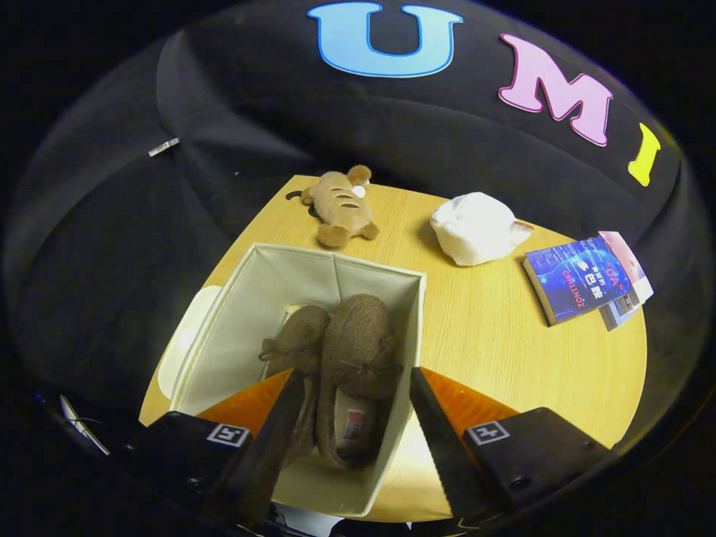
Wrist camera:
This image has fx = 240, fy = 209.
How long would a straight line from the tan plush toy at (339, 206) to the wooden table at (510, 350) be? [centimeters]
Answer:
43.4cm or so.
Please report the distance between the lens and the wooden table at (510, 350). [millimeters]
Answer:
Depth: 332mm.
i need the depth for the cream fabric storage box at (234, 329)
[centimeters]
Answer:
Around 23.6cm.
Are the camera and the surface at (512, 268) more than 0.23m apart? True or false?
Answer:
True
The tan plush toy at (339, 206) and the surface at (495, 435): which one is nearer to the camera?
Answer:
The surface at (495, 435), it seems.
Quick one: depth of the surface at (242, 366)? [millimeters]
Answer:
The camera is 248mm from the surface at (242, 366).
